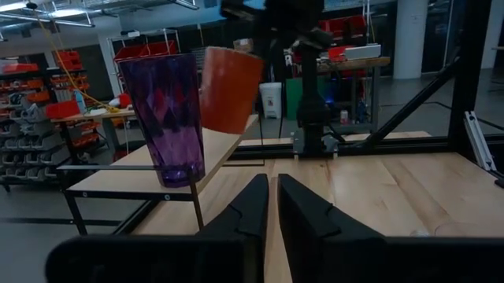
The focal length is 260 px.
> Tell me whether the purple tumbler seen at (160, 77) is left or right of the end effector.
Left
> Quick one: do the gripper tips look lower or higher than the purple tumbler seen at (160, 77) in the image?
Lower
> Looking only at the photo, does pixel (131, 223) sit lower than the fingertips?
Yes
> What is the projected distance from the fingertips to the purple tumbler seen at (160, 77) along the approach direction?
Approx. 0.185 metres
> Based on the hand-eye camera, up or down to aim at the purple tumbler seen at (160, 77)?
Up
